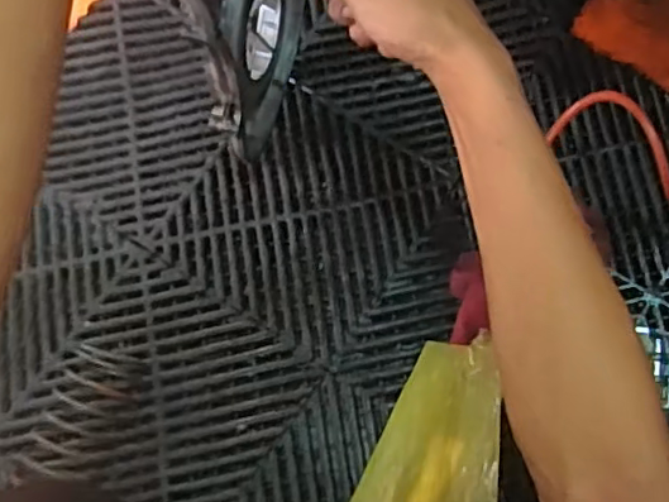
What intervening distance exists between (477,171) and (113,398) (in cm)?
40.2

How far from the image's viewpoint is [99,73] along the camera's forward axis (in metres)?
0.802

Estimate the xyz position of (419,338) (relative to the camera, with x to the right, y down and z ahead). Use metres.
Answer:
(0.075, 0.075, 0.644)

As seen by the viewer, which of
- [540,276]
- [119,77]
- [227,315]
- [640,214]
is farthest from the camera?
[119,77]

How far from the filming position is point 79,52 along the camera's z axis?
806 millimetres

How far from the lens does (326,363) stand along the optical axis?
2.160 ft

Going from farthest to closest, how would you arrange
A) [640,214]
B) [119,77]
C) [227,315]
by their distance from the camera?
[119,77] → [227,315] → [640,214]

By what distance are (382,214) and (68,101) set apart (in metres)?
0.325

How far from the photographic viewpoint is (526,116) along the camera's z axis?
15.35 inches

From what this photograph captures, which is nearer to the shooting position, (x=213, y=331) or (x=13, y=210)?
(x=13, y=210)

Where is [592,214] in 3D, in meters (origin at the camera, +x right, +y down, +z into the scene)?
(0.228, -0.033, 0.630)

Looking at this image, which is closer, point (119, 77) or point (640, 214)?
point (640, 214)

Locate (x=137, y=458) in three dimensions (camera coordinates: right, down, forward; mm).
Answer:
(-152, 171, 679)

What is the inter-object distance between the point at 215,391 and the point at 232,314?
0.065m

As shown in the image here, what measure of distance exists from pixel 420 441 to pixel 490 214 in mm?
233

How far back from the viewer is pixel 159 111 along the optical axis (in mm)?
770

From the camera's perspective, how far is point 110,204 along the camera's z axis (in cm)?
74.8

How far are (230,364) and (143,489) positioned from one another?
0.393ft

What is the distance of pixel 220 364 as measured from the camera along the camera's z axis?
678 millimetres

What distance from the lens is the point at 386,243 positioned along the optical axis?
0.674 meters

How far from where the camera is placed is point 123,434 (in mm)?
680

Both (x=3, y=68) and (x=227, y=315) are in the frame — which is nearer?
(x=3, y=68)

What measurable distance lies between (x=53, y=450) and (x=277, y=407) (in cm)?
17.1
